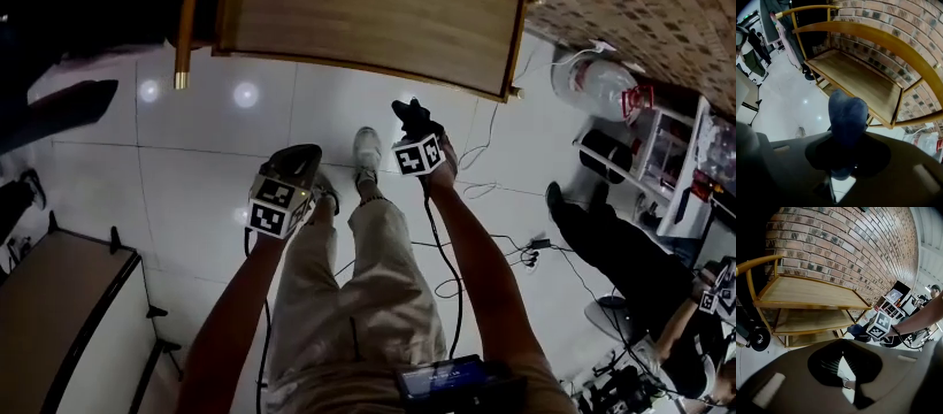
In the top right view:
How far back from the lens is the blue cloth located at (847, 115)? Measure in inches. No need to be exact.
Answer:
3 in
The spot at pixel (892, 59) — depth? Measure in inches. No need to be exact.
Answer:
9 in
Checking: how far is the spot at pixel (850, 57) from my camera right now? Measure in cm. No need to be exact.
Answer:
39 cm
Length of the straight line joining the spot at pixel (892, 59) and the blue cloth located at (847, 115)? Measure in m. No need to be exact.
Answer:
0.45 m
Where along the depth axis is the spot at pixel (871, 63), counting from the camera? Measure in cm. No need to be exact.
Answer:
37 cm
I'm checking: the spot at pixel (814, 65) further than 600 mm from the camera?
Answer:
no
